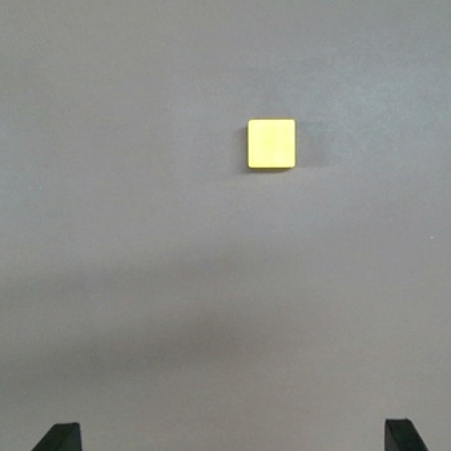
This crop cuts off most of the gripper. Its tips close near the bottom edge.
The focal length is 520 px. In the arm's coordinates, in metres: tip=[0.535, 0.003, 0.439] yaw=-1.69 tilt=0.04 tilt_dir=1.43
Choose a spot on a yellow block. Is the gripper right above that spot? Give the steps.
Yellow block: at (272, 144)
Where the gripper would land: (270, 250)
Error right in the picture: about 0.004 m
Error up in the picture: about 0.119 m
Picture right, in the arm's axes = (cos(yaw), sin(yaw)) = (cos(-1.69), sin(-1.69)) = (-0.119, -0.993)
Picture up, in the arm's axes = (-sin(yaw), cos(yaw)) = (0.993, -0.119)
Move = error right * picture right + error up * picture up = 0.004 * (-0.119, -0.993) + 0.119 * (0.993, -0.119) = (0.118, -0.018) m
New position = tip + move = (0.535, 0.003) + (0.118, -0.018) = (0.653, -0.015) m
Distance to move = sqrt(0.118^2 + (-0.018)^2) = 0.119 m
Lined up (within 0.02 m)? 0.119 >= 0.02, so no
